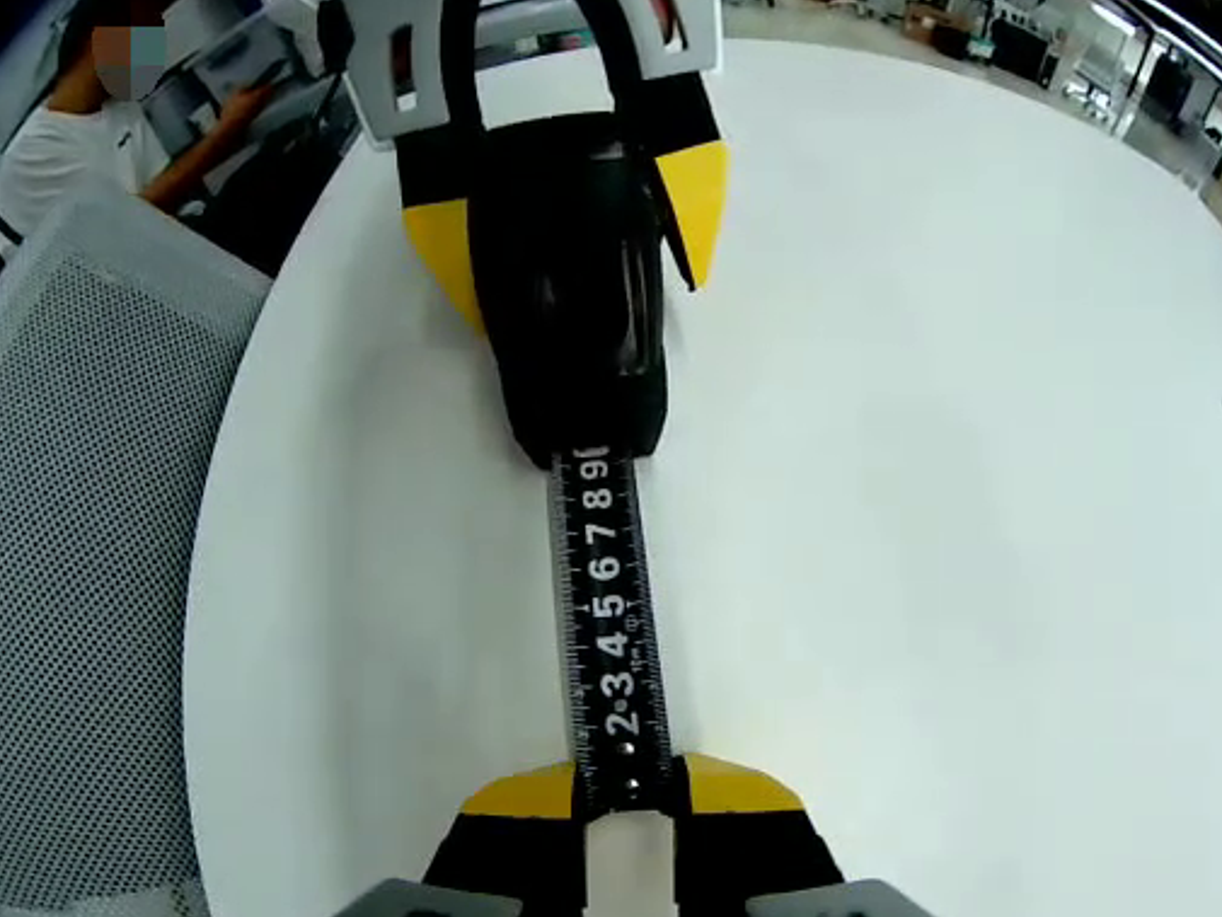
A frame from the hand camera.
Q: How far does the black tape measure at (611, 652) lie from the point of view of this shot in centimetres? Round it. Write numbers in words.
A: thirteen centimetres
